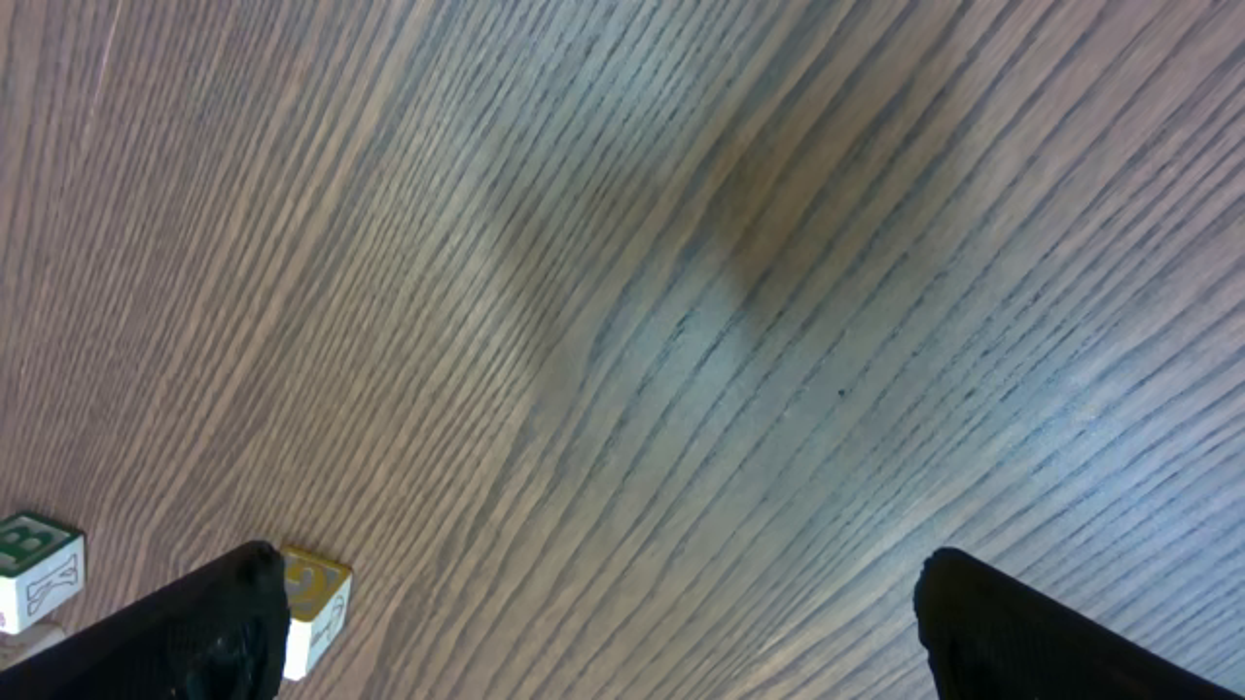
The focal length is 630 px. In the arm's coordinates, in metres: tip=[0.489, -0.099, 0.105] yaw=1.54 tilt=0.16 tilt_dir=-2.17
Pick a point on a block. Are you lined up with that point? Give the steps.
Block: pixel (41, 543)
Spot straight below the gripper: (665, 341)
Gap right in the image ≈ -0.254 m
Gap up in the image ≈ -0.098 m
Image right, in the arm's axes = (cos(yaw), sin(yaw)) = (cos(1.54), sin(1.54)) = (0.031, 1.000)
Image up, in the arm's axes = (-sin(yaw), cos(yaw)) = (-1.000, 0.031)
Move = gap right × image right + gap up × image up = -0.254 × (0.031, 1.000) + (-0.098) × (-1.000, 0.031) = (0.090, -0.257) m
New position = tip + move = (0.489, -0.099) + (0.090, -0.257) = (0.579, -0.356) m
Distance to move = √(0.090² + (-0.257)²) = 0.272 m
Lined up (within 0.02 m)? 0.272 ≥ 0.02, so no
